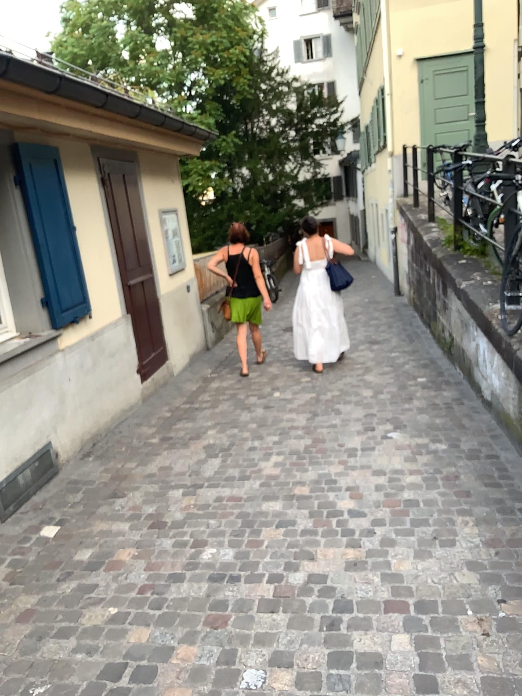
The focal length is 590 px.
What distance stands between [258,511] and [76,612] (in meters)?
1.09

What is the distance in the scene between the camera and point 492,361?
13.9ft

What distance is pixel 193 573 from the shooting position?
8.75ft

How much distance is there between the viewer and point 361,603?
2322mm

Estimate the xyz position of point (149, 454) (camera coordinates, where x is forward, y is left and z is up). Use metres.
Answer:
(4.30, 0.83, -0.79)

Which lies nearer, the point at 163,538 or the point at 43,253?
the point at 163,538

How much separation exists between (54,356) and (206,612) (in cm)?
230

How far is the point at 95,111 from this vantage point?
4.29 metres

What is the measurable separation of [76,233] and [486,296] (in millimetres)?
3182

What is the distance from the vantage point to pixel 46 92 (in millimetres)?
3600

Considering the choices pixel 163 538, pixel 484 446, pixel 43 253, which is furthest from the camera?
pixel 43 253

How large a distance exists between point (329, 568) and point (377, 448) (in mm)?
1449

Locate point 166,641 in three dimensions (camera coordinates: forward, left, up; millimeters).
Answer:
(2225, 366, -1124)

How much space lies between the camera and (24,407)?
3.68m

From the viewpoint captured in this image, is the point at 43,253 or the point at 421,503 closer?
the point at 421,503

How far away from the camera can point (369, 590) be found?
2.40 m

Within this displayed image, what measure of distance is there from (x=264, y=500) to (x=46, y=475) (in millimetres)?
1490

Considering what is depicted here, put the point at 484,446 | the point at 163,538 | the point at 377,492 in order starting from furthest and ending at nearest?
the point at 484,446, the point at 377,492, the point at 163,538

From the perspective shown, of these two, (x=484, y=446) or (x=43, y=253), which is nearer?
(x=484, y=446)

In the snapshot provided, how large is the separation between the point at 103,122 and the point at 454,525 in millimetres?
3723

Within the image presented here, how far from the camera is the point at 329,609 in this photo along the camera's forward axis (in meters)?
2.32

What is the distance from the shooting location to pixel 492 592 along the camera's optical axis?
7.56 ft

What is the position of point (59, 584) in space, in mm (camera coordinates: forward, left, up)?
(2691, 930, -1097)
